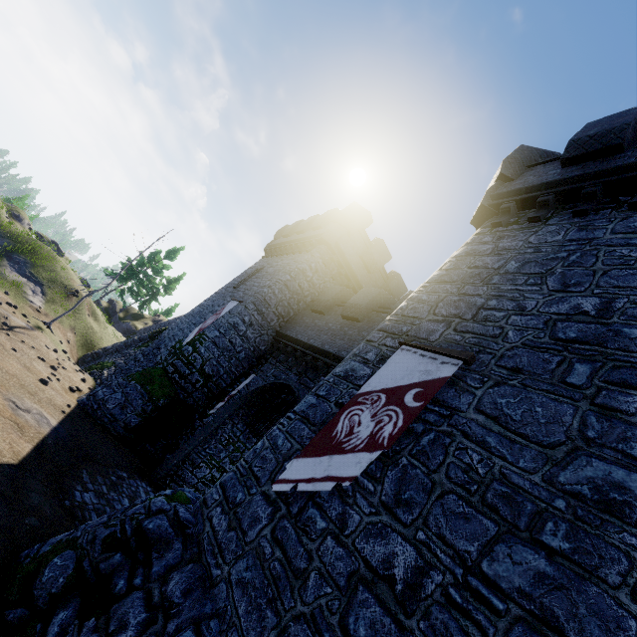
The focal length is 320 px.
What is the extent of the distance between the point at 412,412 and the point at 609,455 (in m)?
2.45

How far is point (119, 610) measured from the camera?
4598mm

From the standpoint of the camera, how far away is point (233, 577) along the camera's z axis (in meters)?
4.72

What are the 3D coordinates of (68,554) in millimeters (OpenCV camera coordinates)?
(-4375, 4131, 5566)

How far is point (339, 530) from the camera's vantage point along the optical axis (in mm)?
4457

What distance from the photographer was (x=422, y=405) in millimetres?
5344

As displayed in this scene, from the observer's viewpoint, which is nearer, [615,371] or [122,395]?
[615,371]

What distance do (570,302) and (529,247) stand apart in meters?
2.52

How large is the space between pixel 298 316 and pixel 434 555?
49.2 feet

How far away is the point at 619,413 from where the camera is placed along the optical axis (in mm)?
3812

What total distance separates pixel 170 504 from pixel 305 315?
482 inches

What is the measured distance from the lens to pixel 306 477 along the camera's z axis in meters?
5.41

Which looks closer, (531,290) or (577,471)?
(577,471)

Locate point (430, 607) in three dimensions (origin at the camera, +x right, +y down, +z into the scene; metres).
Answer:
(1.16, 2.99, 3.29)

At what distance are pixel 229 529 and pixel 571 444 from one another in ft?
17.4

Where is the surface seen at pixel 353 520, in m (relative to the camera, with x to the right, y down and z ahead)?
(0.50, 2.83, 4.47)

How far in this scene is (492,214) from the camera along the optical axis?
994 cm

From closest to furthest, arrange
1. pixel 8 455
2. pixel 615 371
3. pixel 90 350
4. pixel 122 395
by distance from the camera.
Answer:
pixel 615 371
pixel 8 455
pixel 122 395
pixel 90 350

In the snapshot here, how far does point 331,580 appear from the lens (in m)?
3.99

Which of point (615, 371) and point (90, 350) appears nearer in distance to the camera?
point (615, 371)

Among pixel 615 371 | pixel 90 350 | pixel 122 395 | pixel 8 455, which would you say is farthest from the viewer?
pixel 90 350

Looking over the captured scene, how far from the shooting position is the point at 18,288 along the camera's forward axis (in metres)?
18.9

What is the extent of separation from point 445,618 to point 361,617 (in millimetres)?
922
